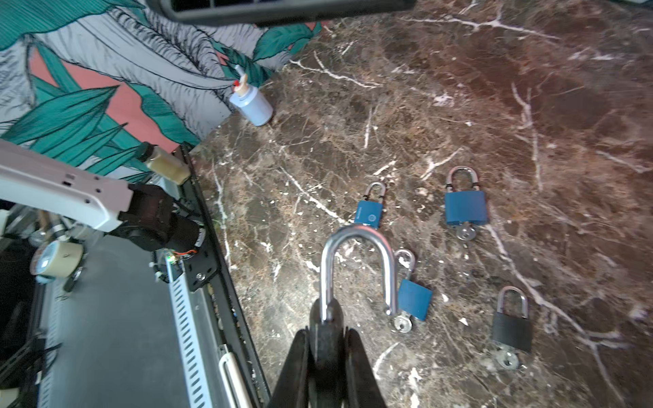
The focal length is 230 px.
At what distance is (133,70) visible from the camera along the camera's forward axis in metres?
0.498

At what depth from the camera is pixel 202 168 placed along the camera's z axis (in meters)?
0.567

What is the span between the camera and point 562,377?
0.217 metres

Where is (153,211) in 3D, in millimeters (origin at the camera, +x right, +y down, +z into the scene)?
(-270, 0, 363)

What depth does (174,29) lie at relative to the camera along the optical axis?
1.604ft

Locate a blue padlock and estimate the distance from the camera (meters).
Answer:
(415, 300), 0.274 meters

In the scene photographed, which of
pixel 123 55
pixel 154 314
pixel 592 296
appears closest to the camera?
pixel 592 296

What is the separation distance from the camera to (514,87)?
0.338 meters

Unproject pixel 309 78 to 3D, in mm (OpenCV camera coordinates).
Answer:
(-32, -291, 535)

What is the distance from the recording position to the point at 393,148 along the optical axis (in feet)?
1.247

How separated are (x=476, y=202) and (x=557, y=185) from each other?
0.091 meters

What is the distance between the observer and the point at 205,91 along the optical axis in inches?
23.30

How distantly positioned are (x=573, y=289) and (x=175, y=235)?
0.555 m

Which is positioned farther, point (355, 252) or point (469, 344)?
point (355, 252)

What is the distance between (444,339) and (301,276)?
202 millimetres

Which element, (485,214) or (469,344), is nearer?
(469,344)

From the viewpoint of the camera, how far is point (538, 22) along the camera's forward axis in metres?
0.362

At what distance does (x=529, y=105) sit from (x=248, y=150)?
0.504 metres
